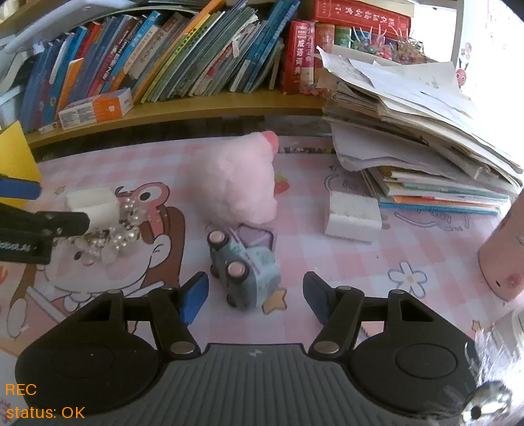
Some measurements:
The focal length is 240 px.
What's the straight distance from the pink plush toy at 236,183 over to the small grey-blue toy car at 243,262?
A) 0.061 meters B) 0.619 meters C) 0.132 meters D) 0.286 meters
A) 0.061 meters
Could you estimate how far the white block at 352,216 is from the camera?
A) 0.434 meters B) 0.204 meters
B) 0.204 meters
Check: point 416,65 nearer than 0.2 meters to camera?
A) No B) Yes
A) No
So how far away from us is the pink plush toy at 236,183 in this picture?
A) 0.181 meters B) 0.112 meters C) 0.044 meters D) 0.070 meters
A) 0.181 meters
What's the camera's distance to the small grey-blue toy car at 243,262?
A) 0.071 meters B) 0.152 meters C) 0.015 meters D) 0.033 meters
B) 0.152 meters
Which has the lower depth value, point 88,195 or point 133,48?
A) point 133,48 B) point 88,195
B) point 88,195
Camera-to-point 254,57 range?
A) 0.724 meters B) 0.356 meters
B) 0.356 meters
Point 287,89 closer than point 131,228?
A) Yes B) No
B) No
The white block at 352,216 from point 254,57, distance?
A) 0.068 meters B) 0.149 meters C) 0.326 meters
C) 0.326 meters
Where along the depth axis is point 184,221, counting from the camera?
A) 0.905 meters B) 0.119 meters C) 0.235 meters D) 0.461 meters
C) 0.235 meters
